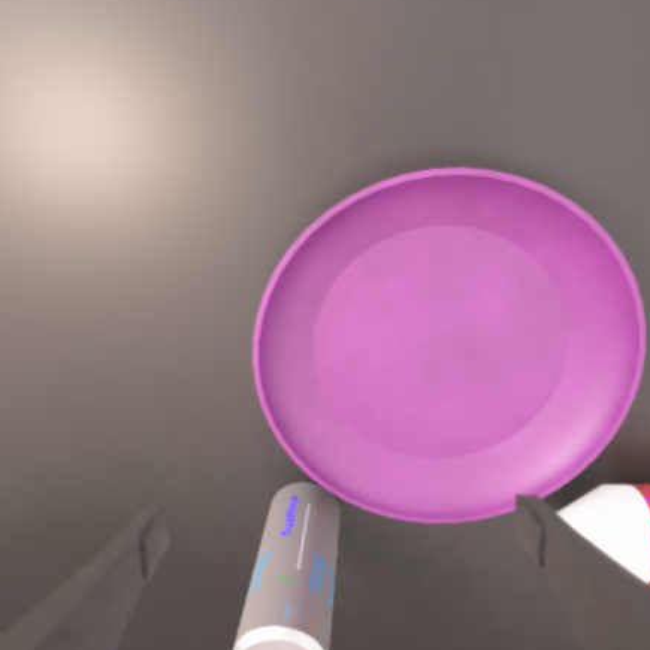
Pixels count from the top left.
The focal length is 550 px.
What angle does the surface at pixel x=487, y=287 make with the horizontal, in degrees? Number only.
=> 0
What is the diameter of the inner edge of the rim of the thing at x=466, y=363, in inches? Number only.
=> 9.1
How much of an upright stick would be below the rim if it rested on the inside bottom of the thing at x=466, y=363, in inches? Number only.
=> 1.0
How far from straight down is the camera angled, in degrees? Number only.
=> 21
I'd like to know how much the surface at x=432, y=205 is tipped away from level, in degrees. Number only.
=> 29
